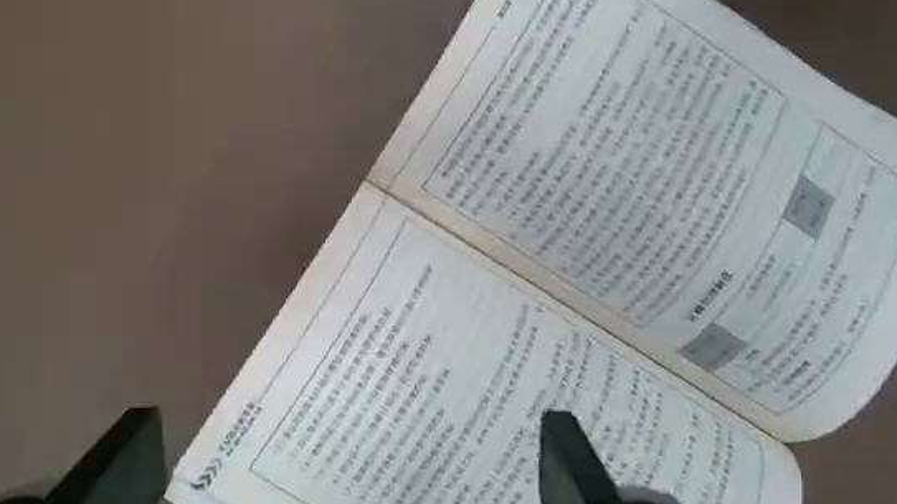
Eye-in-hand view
How far forward until the jaws are level with the book at (626,220)?
Answer: 0.127 m from the fingertips.
In the wrist-mounted camera's picture, how far above or below the tool's aim does the book at (626,220) appear?
Answer: It's 0.031 m up.
teleop check: sideways distance from claw to the book at (626,220)?
Answer: 0.109 m to the right, roughly.
